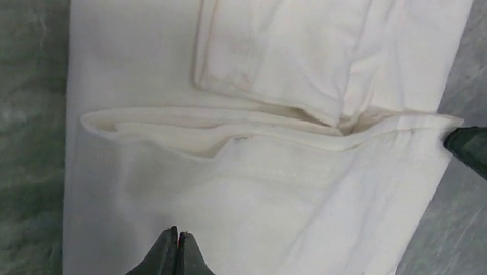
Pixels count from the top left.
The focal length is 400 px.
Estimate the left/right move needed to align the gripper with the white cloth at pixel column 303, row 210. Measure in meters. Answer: 0.06 meters right
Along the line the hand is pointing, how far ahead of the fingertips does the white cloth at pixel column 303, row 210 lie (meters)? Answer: 0.05 meters
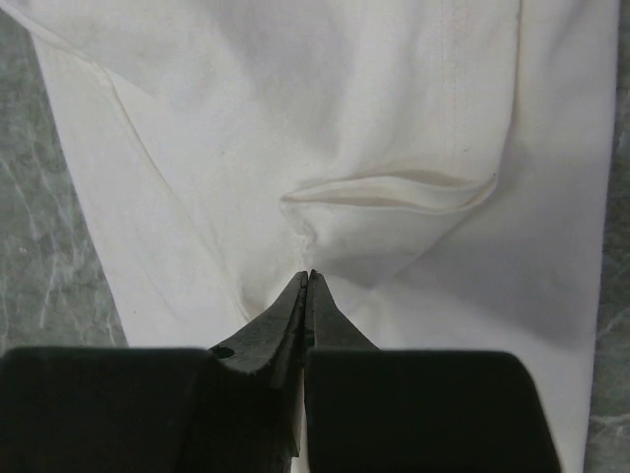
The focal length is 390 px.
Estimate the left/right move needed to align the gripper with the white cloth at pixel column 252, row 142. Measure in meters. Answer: 0.02 meters left
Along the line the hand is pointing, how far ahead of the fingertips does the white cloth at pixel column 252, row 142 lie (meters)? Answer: 0.04 meters
